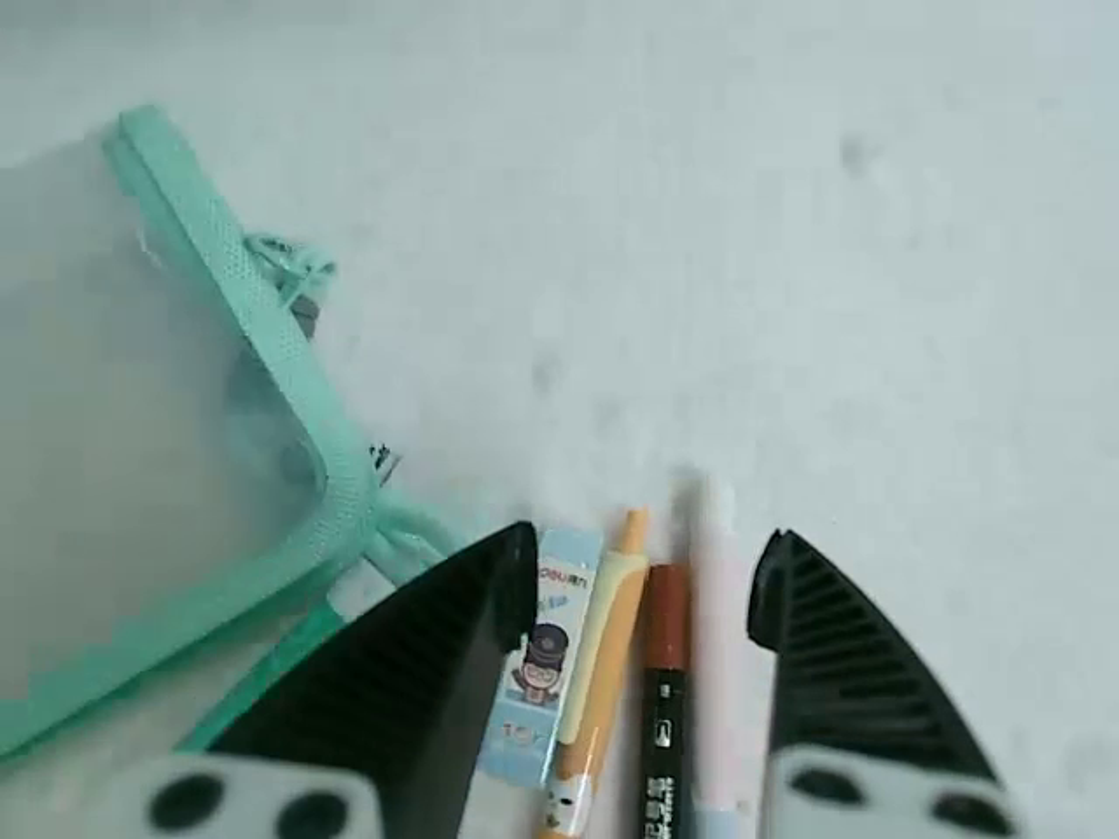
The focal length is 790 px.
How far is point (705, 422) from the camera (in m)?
0.227
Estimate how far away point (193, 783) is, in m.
0.074
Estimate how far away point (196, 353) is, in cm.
21.9
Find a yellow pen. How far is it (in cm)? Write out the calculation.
Location: (619, 584)
Endpoints: (573, 669), (621, 681)
Apparent span = √((621 − 573)² + (681 − 669)²) = 49 px
Actual span ≈ 1.2 cm
Depth = focal length × actual span / apparent span = 790 × 1.2 / 49 = 19.3 cm
